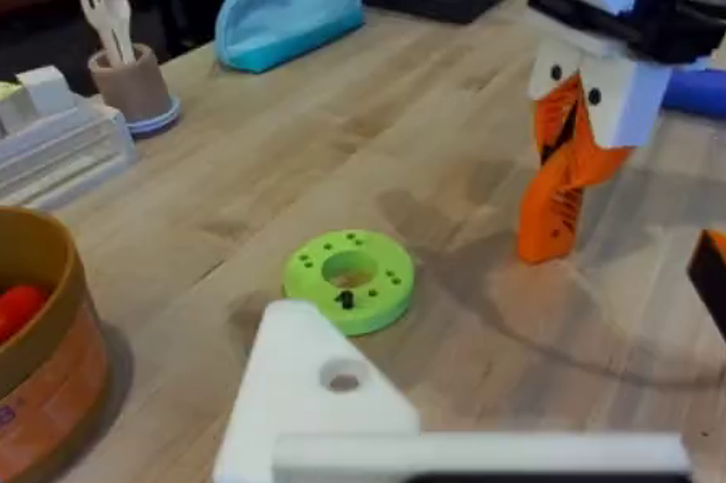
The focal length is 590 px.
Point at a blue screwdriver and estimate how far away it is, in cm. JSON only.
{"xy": [712, 91], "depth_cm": 57.7}
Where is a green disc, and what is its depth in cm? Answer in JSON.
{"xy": [348, 275], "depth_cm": 41.7}
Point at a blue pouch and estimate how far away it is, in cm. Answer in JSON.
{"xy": [291, 5], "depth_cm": 70.3}
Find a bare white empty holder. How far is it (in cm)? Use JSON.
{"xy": [308, 401], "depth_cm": 10.1}
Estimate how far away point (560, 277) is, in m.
0.422
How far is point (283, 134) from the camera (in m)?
0.576
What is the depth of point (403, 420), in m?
0.098
